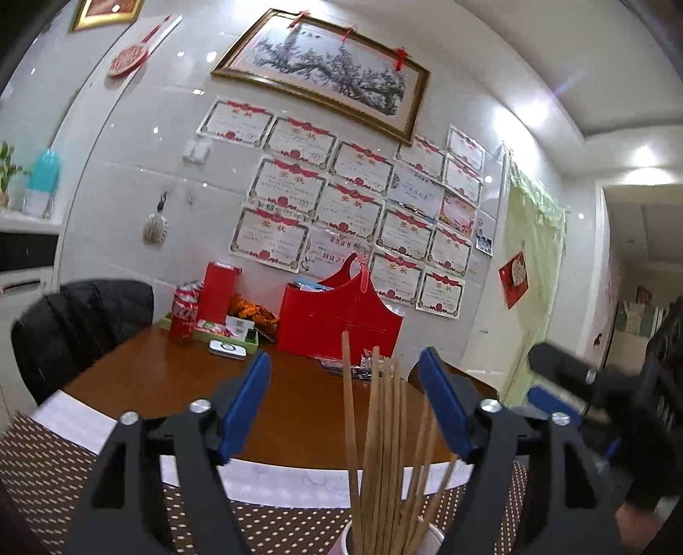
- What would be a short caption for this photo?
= Dining table beneath wall of certificates
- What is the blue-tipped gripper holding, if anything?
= Nothing
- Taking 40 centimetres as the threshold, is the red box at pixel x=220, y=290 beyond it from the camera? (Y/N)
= Y
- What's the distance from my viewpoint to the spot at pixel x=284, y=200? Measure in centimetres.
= 92.6
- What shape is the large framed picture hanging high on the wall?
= Rectangular
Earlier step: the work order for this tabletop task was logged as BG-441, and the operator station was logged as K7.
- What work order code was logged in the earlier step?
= The work order code was BG-441.
